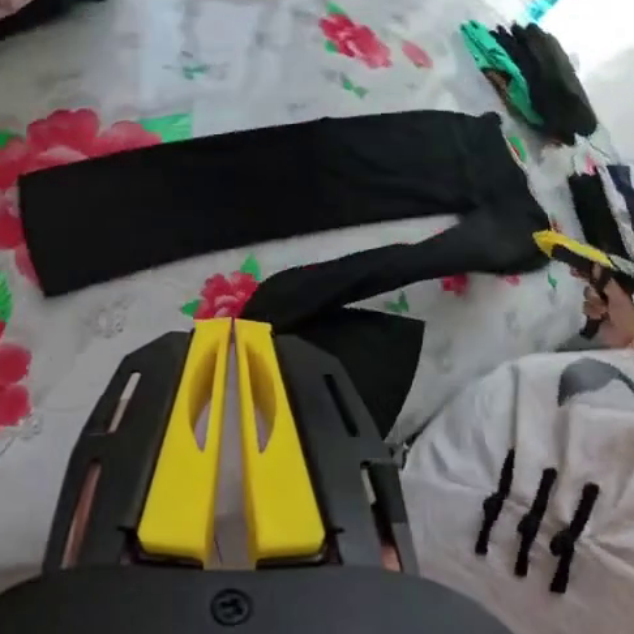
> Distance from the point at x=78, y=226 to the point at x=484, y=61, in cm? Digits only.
94.5
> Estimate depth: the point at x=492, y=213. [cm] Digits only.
57.6
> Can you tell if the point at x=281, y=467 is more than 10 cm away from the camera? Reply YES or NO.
NO
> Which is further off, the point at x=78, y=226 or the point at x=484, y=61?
point at x=484, y=61
